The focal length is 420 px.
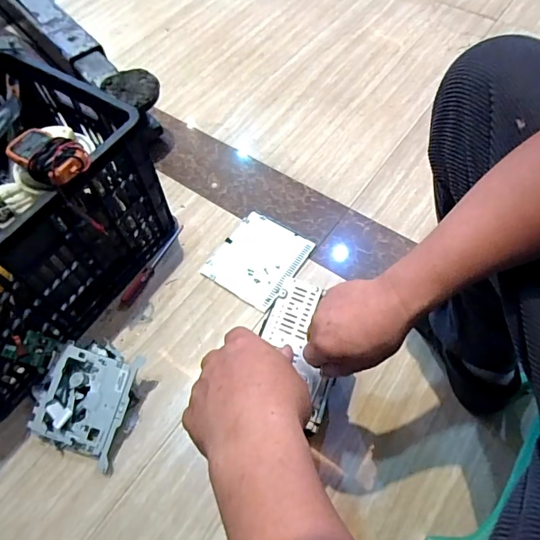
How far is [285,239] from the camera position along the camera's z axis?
849mm

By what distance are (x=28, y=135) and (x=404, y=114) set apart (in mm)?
815

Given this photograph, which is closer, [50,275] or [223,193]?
[50,275]

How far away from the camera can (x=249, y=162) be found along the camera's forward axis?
958mm

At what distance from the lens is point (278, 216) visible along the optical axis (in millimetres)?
875

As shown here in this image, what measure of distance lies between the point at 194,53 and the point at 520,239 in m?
1.10

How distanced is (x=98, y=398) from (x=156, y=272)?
262 millimetres

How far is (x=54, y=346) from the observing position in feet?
2.28

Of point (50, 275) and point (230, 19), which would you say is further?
point (230, 19)

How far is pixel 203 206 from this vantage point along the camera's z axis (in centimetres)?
89.9

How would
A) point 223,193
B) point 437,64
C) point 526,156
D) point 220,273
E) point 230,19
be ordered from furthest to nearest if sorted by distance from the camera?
point 230,19, point 437,64, point 223,193, point 220,273, point 526,156

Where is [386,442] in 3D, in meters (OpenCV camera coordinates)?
(0.182, 0.270, 0.653)

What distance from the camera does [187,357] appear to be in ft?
2.42

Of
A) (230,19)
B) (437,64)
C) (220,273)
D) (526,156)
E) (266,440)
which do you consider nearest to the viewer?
(266,440)

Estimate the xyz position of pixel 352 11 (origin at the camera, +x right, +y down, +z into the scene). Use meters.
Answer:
(0.249, -0.779, 1.258)

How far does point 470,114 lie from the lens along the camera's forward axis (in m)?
0.42

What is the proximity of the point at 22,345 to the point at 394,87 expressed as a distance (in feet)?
3.32

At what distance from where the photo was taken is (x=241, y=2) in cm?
129.2

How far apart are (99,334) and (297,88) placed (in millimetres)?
782

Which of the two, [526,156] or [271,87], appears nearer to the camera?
[526,156]

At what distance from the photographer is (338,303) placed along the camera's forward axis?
40.2 cm

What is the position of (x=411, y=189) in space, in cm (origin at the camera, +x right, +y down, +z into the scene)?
(30.3, -17.4, 89.8)

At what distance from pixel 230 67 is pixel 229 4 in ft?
0.97
